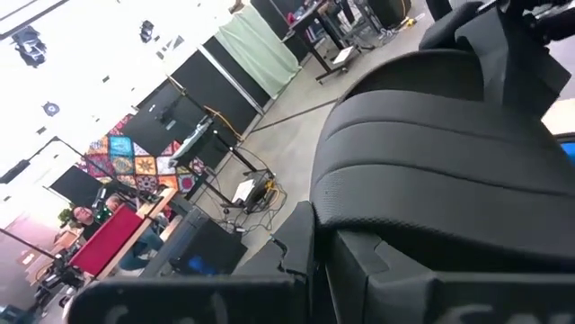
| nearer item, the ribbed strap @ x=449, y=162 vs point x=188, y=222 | The ribbed strap @ x=449, y=162 |
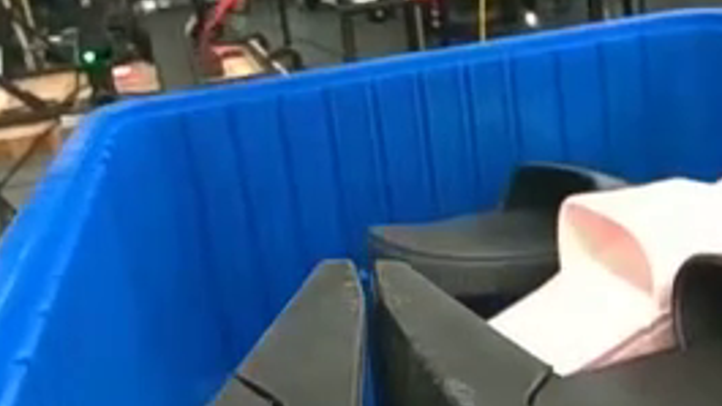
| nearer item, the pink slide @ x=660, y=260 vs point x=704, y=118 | The pink slide @ x=660, y=260 |
